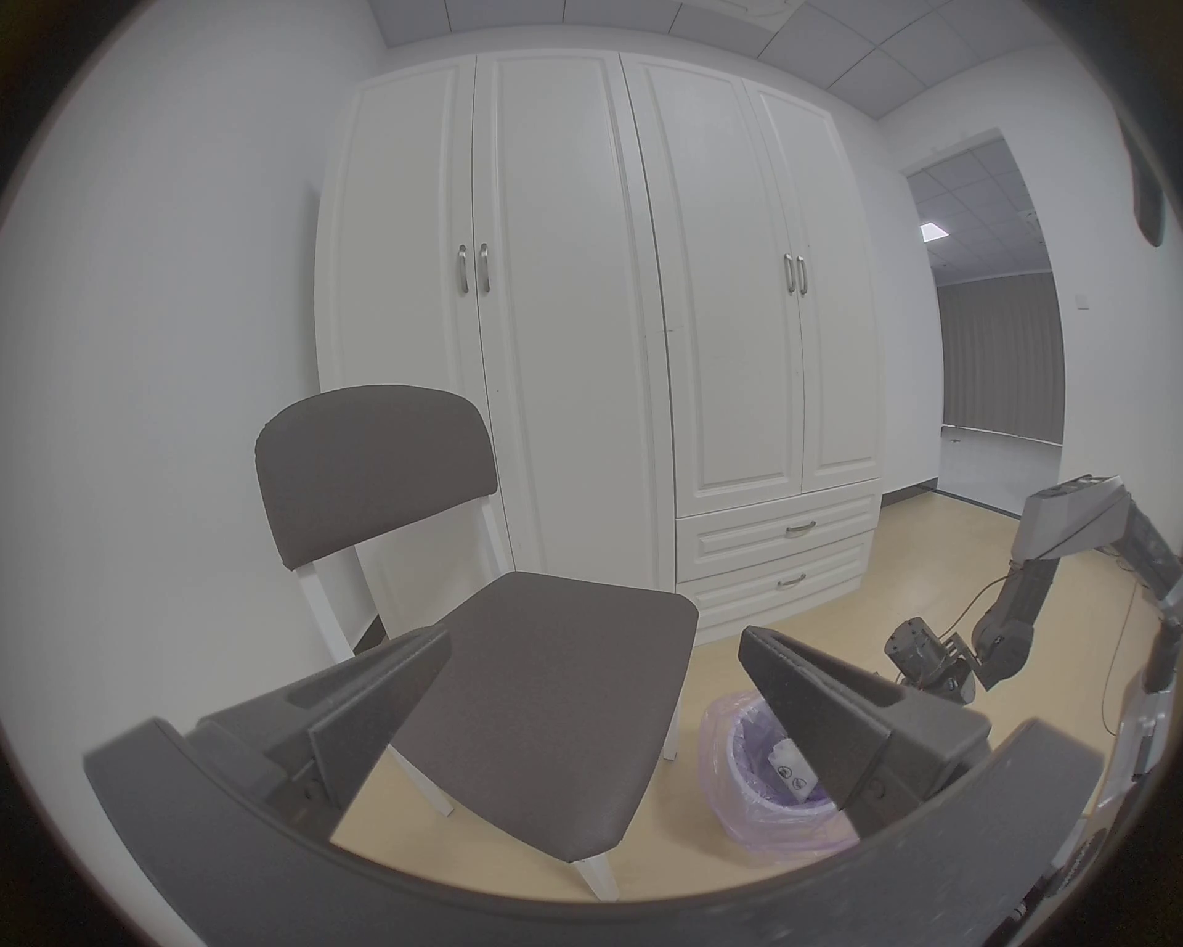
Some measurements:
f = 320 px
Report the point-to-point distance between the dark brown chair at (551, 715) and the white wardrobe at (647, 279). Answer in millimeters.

779

